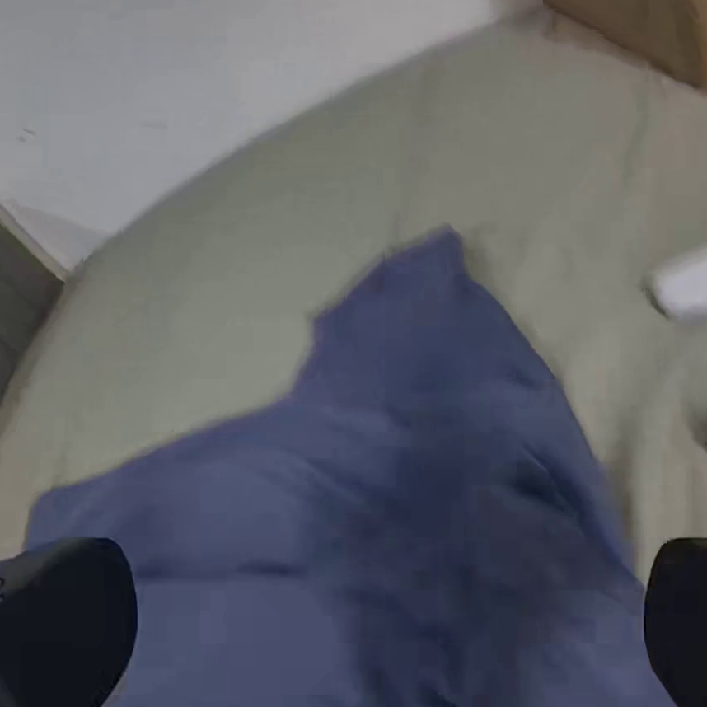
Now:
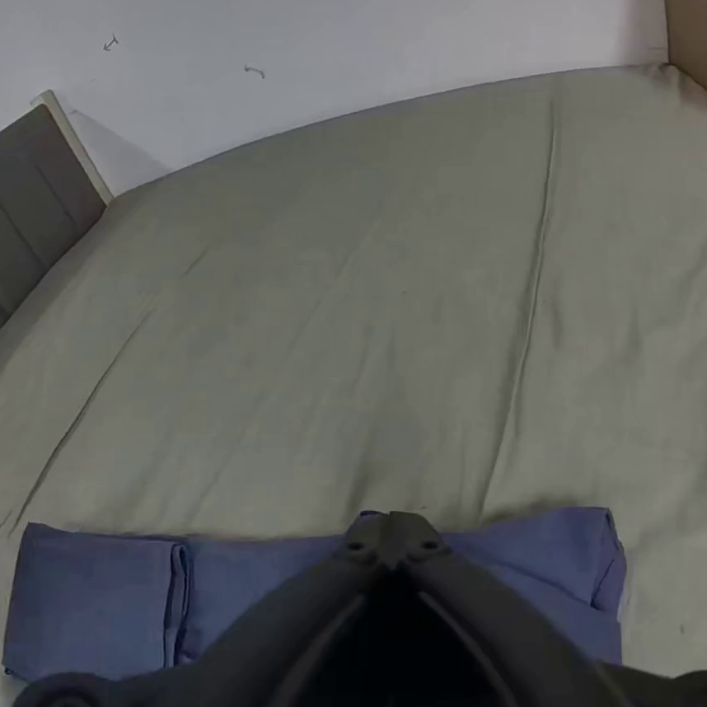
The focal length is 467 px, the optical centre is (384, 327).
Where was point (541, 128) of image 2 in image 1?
[411, 110]
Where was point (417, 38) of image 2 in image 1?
[292, 53]
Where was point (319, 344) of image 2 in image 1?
[217, 372]
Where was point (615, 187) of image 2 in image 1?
[471, 150]
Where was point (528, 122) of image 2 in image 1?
[400, 106]
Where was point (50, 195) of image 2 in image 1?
[8, 287]
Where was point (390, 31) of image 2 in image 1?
[266, 54]
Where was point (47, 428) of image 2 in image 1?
[35, 496]
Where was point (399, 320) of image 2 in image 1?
[276, 335]
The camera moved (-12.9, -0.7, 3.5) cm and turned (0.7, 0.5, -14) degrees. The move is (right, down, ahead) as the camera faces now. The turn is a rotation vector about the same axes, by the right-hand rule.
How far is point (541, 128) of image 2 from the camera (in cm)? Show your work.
Same point in image 1: (411, 110)
Lens distortion: too large to triangulate
Estimated depth ≈ 66.7 cm
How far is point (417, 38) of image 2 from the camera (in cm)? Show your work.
Same point in image 1: (292, 53)
Lens distortion: too large to triangulate
Estimated depth ≈ 87.6 cm
